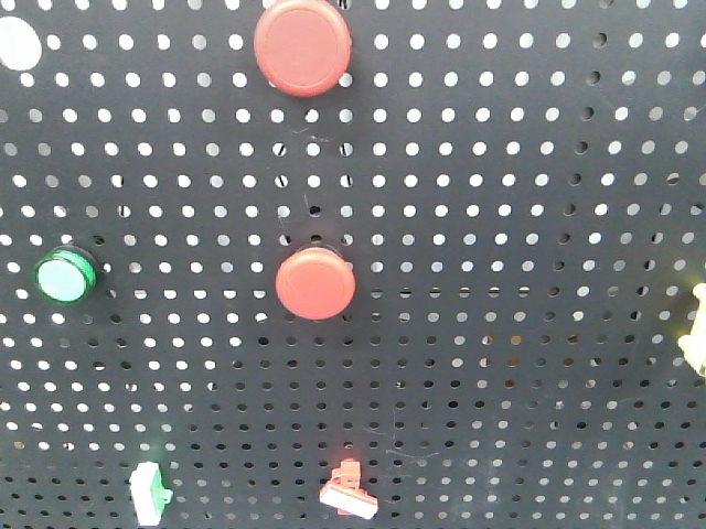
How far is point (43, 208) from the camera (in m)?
0.27
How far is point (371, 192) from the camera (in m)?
0.27
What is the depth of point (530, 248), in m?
0.28
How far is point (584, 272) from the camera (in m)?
0.29
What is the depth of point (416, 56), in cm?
24.0
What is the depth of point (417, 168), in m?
0.26
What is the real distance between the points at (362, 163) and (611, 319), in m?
0.17
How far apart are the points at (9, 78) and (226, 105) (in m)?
0.10
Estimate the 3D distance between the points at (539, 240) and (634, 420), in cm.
14.2
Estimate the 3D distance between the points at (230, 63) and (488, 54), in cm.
11.4
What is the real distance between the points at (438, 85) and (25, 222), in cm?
21.4
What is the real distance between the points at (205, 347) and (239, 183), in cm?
10.1
